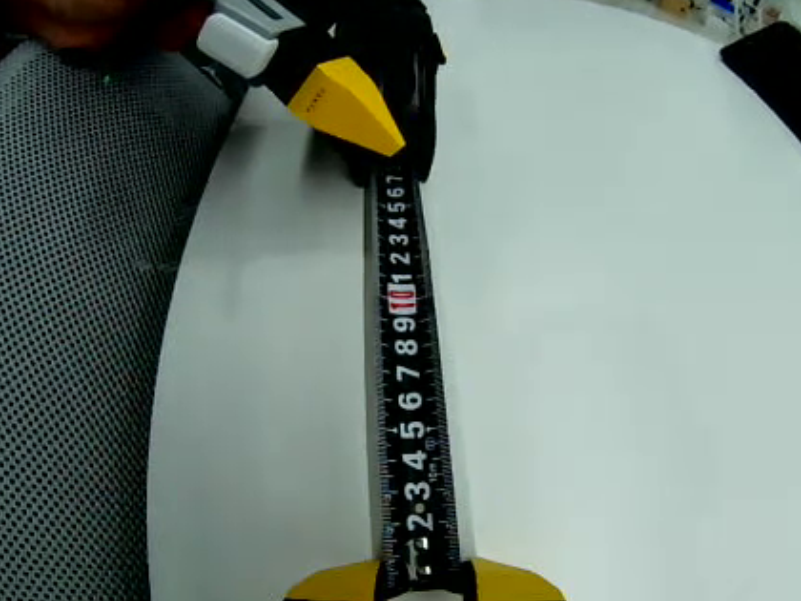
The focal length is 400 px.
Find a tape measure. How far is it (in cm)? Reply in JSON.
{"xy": [418, 548], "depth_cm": 10.6}
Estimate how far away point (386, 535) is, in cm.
10.8
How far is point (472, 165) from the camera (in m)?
0.191
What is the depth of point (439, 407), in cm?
12.4
